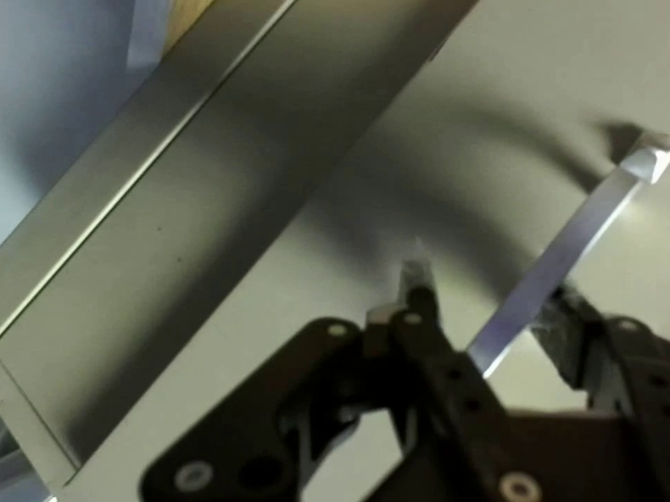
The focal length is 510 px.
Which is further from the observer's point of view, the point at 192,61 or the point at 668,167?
the point at 192,61

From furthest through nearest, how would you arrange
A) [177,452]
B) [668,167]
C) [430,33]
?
1. [430,33]
2. [668,167]
3. [177,452]

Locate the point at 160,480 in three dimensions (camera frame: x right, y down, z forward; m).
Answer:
(-0.026, 0.034, 0.079)

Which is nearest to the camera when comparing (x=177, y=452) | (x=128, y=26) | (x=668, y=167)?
(x=177, y=452)

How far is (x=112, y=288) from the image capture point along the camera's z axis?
238mm

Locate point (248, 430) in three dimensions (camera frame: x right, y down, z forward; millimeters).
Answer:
(-15, 31, 89)

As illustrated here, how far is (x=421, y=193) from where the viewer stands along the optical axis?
181 millimetres

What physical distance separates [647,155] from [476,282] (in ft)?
0.216

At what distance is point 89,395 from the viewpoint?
0.229 meters

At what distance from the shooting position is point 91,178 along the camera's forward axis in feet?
0.841

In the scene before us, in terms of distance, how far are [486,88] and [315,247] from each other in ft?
0.283

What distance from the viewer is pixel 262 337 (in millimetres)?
193

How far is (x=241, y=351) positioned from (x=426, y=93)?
119 millimetres

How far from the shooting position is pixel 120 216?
0.807 feet

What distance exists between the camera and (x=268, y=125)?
0.230 meters

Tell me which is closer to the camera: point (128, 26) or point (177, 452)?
point (177, 452)

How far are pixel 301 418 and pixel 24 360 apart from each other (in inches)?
7.82

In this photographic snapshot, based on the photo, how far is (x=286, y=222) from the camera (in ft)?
0.704

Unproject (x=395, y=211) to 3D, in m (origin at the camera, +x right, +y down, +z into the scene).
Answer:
(0.022, -0.014, 0.183)

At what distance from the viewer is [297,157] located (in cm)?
22.1

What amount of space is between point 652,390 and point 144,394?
0.189 metres

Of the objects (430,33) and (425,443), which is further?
(430,33)

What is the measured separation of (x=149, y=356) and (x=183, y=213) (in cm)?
6.3
